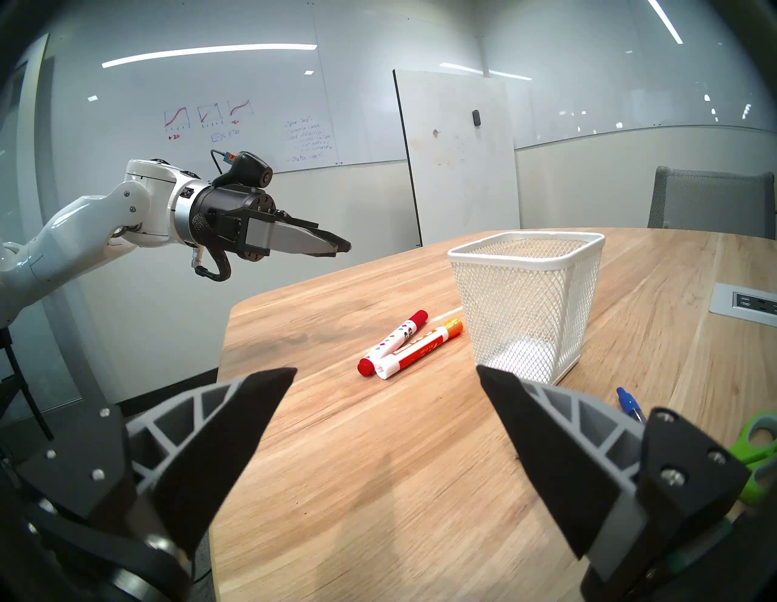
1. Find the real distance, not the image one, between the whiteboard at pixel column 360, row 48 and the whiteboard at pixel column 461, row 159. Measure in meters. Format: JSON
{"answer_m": 1.153}
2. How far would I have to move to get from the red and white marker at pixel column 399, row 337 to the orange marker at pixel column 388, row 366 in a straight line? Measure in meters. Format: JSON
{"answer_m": 0.059}
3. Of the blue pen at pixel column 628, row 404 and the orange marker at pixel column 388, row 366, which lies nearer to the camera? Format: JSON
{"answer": "blue pen"}
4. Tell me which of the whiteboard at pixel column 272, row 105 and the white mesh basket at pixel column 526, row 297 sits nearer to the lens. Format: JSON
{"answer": "white mesh basket"}
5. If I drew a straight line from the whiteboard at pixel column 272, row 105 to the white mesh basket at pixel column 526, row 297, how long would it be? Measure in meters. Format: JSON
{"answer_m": 2.149}
